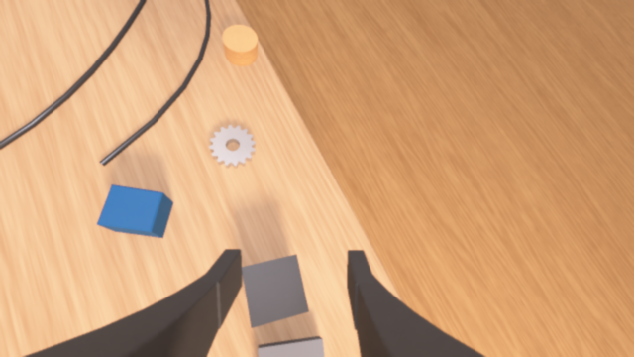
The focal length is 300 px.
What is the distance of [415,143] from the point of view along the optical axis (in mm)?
1330

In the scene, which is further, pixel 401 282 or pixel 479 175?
pixel 479 175

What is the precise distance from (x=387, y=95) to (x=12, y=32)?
4.229ft

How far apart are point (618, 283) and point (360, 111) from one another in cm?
131.2

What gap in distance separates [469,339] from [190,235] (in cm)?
118.2

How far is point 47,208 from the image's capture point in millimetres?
242

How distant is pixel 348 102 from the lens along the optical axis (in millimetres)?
1340

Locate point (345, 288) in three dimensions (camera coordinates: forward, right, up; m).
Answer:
(0.262, 0.025, -0.095)

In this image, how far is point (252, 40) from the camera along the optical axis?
30.8 cm

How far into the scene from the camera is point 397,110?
137.3cm

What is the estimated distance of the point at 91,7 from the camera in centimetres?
31.2

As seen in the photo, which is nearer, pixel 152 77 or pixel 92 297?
pixel 92 297

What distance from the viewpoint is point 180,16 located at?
0.328m

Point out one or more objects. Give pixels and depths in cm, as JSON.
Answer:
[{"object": "block", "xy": [273, 291], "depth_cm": 21.3}, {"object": "gear", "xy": [236, 155], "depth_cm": 27.7}, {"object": "cylinder", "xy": [240, 45], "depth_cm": 30.3}]

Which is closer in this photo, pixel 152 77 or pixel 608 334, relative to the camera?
pixel 152 77

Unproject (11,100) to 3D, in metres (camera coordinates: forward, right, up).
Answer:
(0.266, -0.270, 0.069)

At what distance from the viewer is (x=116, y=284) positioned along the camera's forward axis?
0.233 metres

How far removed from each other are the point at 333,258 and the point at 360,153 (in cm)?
102.4
